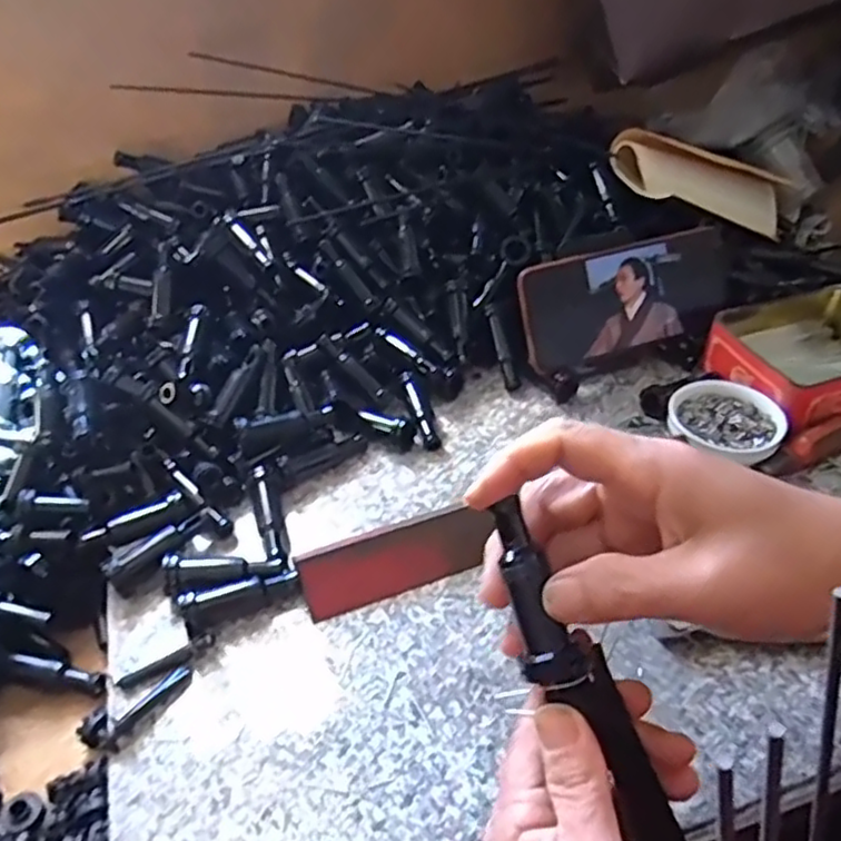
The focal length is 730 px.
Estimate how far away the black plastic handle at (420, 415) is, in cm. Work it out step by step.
Edge pixels: (407, 371), (436, 450)
Physical span across the view ≈ 6.0 cm
Span in the image = √((436 - 407)² + (450 - 371)²) = 84 px
Distance from the camera = focal length × physical span / span in the image = 730 × 6.0 / 84 = 52.1 cm
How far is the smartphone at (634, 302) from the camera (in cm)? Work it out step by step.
Edge pixels: (523, 327), (726, 279)
Physical span across the view ≈ 15.6 cm
Span in the image = √((726 - 523)² + (327 - 279)²) = 209 px
Distance from the camera = focal length × physical span / span in the image = 730 × 15.6 / 209 = 54.5 cm
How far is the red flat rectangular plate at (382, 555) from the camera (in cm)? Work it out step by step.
Edge pixels: (302, 591), (493, 525)
Physical span across the view ≈ 11.6 cm
Span in the image = √((493 - 302)² + (591 - 525)²) = 202 px
Distance from the camera = focal length × physical span / span in the image = 730 × 11.6 / 202 = 41.9 cm
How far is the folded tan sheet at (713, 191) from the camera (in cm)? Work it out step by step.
Edge pixels: (609, 150), (777, 208)
Physical span across the view ≈ 15.9 cm
Span in the image = √((777 - 609)² + (208 - 150)²) = 178 px
Distance from the camera = focal length × physical span / span in the image = 730 × 15.9 / 178 = 65.2 cm
